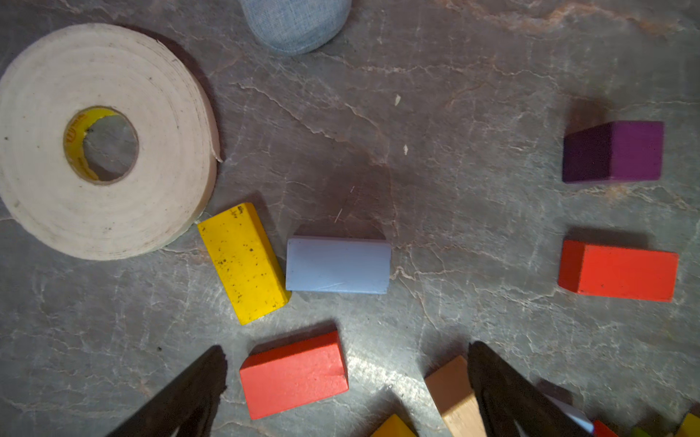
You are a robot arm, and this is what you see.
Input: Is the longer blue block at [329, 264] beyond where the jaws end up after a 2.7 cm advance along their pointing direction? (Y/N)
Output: Y.
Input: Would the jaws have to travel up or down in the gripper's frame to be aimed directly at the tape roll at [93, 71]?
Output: up
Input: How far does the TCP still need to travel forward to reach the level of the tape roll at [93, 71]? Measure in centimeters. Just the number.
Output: 9.4
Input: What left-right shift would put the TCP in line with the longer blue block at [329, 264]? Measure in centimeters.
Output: 1.0 to the left
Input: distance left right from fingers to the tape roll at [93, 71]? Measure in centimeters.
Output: 14.2 to the left
